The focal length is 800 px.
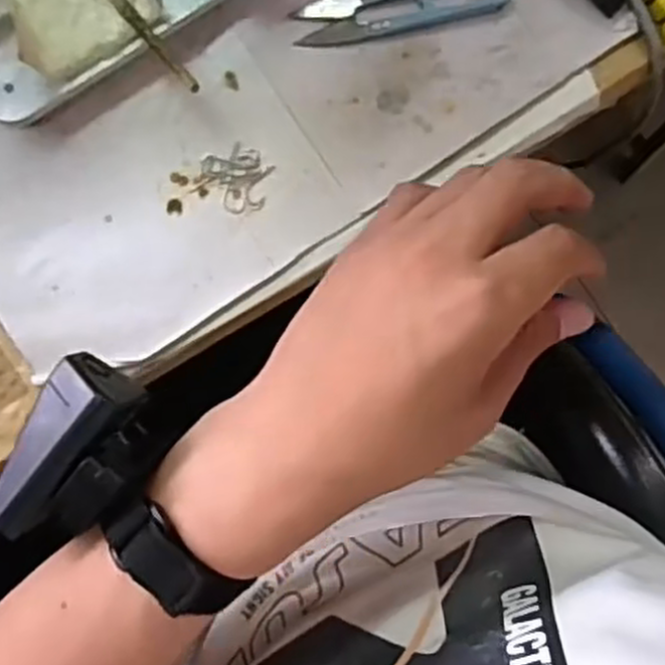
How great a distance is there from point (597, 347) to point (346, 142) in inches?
10.22

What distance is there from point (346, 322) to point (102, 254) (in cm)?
14.7

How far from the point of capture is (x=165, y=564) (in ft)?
0.933

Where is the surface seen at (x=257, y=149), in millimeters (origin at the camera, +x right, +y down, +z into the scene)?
(-34, -83, 391)

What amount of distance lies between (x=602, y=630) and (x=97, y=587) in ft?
0.638

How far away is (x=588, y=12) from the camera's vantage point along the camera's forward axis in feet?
1.287

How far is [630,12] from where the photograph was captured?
39.2 cm

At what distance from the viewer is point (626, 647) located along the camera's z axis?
0.275 metres

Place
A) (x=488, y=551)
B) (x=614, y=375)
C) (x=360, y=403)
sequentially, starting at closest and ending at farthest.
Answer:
(x=360, y=403)
(x=488, y=551)
(x=614, y=375)

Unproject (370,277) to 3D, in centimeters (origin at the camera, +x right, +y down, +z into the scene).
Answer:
(1.5, -1.9, 29.7)

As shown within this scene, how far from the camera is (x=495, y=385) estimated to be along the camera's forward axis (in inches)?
11.92

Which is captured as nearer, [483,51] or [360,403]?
[360,403]

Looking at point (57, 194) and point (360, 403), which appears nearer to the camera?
point (360, 403)

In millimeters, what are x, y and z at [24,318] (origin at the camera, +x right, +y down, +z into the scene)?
(-138, -4, 378)

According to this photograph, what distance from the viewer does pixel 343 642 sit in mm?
362

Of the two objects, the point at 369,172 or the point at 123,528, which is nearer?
the point at 123,528

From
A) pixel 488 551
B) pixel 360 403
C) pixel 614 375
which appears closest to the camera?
pixel 360 403

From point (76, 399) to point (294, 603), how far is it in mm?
170

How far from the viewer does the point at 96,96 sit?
0.392 metres

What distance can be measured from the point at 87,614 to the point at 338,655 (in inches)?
4.77

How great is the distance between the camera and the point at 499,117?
0.389 meters

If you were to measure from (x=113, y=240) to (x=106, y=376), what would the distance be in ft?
0.323

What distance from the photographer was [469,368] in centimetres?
28.4
